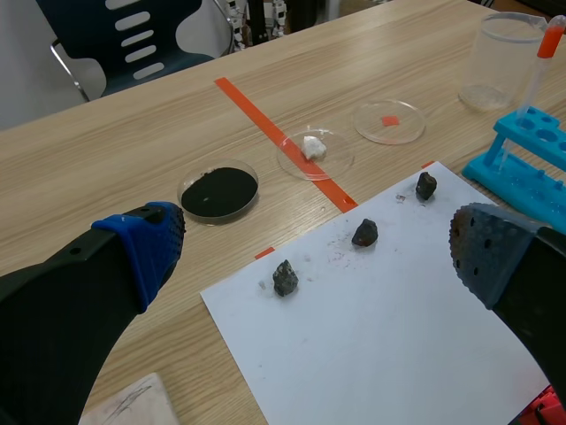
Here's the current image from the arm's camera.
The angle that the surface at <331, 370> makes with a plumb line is 89°.
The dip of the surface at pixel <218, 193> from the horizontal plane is 2°.
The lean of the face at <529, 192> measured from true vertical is 90°.
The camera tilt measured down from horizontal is 50°.
